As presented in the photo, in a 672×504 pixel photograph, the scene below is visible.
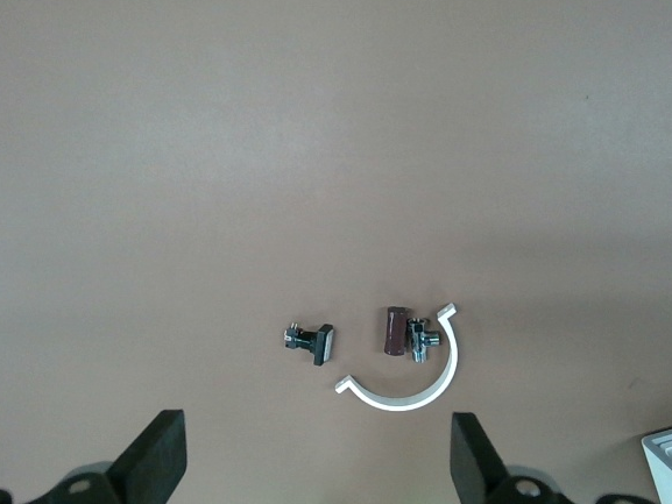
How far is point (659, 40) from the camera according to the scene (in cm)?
52.9

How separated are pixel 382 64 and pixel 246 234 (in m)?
0.280

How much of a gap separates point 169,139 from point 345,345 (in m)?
0.364

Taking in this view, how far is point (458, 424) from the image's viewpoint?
0.440ft

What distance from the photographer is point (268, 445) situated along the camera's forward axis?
66.0 centimetres

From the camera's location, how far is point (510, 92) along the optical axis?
0.554 metres

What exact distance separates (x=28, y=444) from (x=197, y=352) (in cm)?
32.4

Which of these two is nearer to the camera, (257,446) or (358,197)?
(358,197)

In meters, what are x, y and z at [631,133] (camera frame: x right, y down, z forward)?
(0.363, -0.146, 0.547)

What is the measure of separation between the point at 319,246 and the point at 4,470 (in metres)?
0.624

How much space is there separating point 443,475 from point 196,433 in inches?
14.55

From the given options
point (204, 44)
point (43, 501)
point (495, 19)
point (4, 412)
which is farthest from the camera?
point (4, 412)

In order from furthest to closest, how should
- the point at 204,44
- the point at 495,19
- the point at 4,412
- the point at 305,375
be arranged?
the point at 4,412 → the point at 305,375 → the point at 204,44 → the point at 495,19

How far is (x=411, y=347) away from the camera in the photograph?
60.5cm

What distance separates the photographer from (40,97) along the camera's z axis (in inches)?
24.14

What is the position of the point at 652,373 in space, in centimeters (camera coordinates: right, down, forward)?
(42.7, 16.3, 58.9)

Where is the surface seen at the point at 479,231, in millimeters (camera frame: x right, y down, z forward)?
(186, -27, 583)

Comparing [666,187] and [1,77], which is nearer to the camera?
[666,187]

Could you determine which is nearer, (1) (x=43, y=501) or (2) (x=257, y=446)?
(1) (x=43, y=501)

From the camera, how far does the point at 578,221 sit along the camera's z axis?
0.569m

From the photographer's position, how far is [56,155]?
0.623 metres

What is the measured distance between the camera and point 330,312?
0.620 meters

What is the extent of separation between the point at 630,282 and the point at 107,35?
748mm
